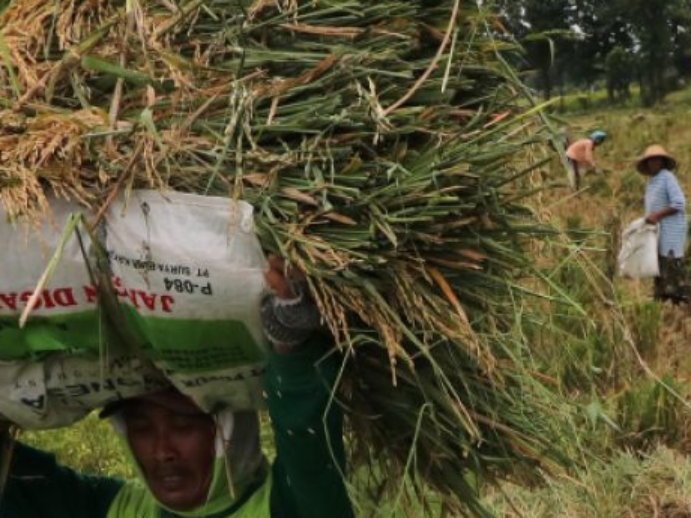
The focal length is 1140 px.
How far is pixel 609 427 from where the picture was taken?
4691 mm

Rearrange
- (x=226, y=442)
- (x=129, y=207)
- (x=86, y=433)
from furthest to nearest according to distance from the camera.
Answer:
(x=86, y=433)
(x=226, y=442)
(x=129, y=207)

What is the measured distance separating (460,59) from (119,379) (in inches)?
28.2

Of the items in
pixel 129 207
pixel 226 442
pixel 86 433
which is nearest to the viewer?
pixel 129 207

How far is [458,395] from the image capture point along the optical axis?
1.64 m

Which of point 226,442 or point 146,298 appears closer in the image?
point 146,298

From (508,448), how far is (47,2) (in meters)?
0.97

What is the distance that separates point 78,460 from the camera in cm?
552

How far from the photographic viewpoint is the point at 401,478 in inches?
68.6

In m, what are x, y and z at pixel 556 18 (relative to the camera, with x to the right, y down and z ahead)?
(0.49, -0.56, 2.63)

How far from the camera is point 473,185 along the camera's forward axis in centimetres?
153

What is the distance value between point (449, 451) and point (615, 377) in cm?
390

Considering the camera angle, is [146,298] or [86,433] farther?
[86,433]

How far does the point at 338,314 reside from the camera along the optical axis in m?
1.48

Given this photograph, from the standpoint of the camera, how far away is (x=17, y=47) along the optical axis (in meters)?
1.73

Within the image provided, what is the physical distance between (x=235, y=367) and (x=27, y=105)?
46cm

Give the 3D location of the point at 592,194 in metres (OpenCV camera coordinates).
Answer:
(2.55, -0.66, 11.56)

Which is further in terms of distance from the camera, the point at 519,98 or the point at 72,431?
the point at 72,431

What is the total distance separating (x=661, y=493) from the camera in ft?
14.0

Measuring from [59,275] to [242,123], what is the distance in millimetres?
347

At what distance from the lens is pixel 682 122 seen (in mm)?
22608

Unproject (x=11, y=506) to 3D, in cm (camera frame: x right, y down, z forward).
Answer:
(-61, 46, 214)

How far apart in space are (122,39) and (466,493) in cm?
84
